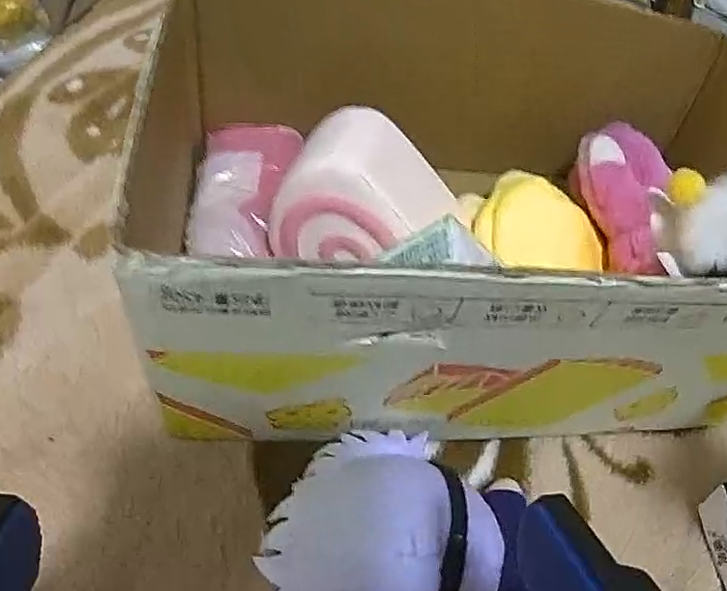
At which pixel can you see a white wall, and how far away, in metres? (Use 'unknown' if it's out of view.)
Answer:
unknown
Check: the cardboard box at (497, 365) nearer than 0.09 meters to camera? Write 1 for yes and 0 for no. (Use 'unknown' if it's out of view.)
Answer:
0
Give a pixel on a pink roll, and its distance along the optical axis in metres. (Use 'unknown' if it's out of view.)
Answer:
(352, 194), 0.20 meters
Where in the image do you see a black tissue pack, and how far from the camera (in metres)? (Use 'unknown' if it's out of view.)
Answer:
unknown
